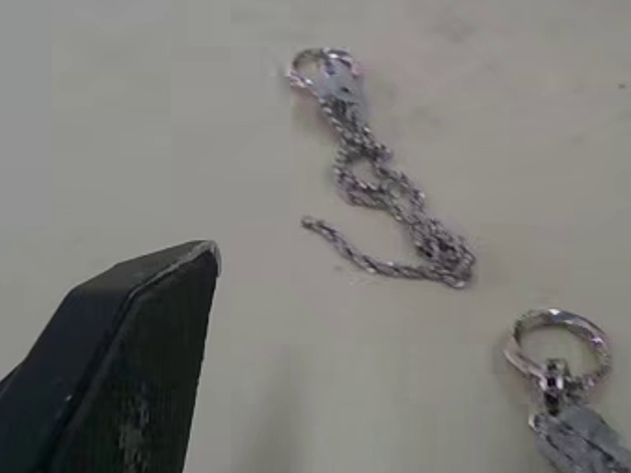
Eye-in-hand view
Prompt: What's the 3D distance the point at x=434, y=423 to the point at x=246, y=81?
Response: approximately 10.5cm

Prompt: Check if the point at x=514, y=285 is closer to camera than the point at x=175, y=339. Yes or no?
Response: no

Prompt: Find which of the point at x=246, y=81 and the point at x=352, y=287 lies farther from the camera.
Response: the point at x=246, y=81

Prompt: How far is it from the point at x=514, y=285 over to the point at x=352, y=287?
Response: approximately 3.3cm

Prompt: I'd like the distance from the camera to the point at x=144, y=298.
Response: approximately 8.0cm

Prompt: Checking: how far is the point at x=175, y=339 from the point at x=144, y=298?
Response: approximately 1.0cm

